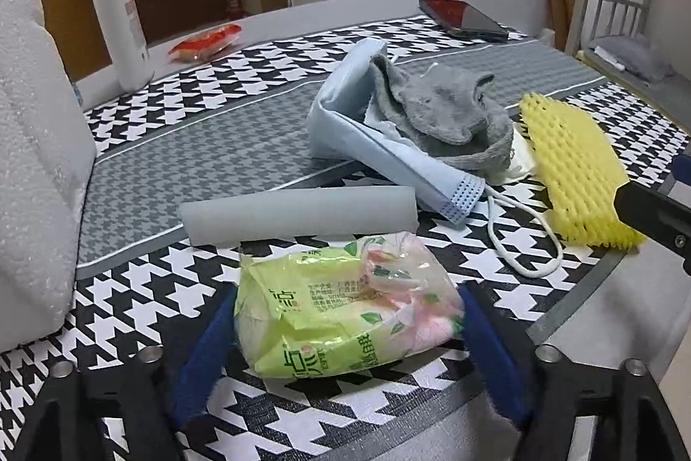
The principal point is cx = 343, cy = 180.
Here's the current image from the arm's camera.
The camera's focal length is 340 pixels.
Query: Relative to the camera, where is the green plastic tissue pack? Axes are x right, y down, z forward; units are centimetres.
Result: (0.8, 3.2, 9.9)
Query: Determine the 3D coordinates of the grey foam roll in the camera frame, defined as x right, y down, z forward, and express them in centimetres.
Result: (-0.7, 0.7, 14.6)
